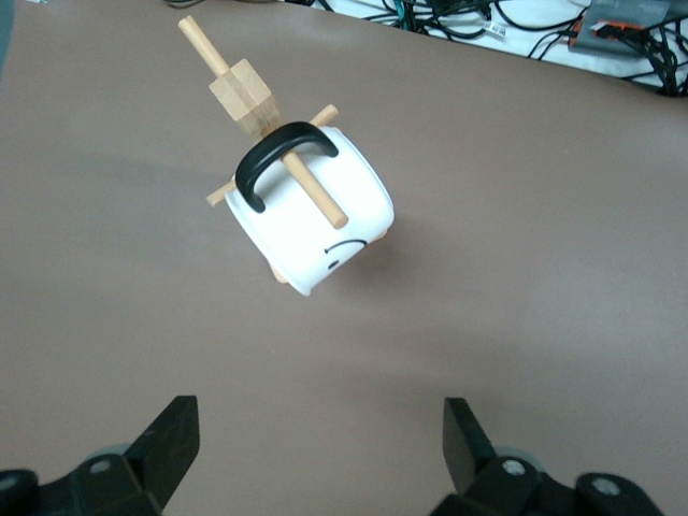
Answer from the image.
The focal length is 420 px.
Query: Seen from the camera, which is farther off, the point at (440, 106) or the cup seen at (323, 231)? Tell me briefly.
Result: That would be the point at (440, 106).
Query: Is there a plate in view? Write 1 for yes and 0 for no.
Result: 0
